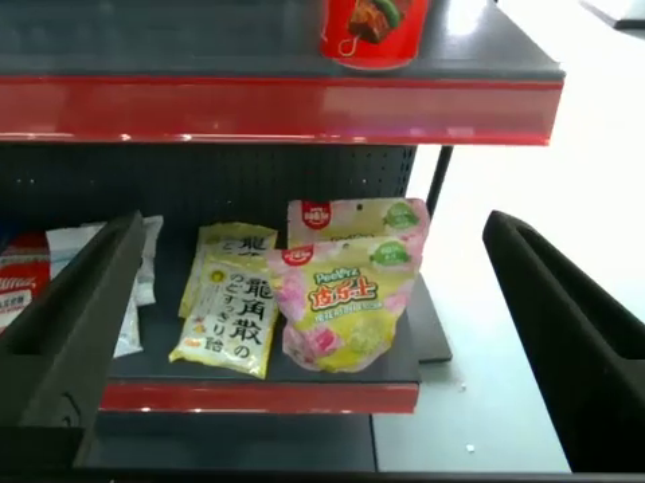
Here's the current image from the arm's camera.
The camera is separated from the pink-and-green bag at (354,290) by 52.7 cm.
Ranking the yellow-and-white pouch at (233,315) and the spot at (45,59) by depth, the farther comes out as the yellow-and-white pouch at (233,315).
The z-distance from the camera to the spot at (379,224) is 53.3 cm.
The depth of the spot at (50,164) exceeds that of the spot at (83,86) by 39.6 cm.
